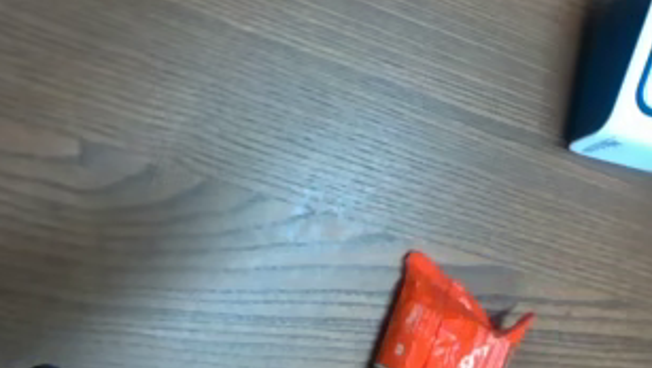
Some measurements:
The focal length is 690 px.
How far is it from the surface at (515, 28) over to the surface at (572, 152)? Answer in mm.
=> Roughly 95 mm
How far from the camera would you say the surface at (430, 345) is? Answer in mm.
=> Roughly 403 mm
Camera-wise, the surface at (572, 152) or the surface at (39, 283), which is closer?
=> The surface at (39, 283)
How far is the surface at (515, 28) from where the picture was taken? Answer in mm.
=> Roughly 458 mm
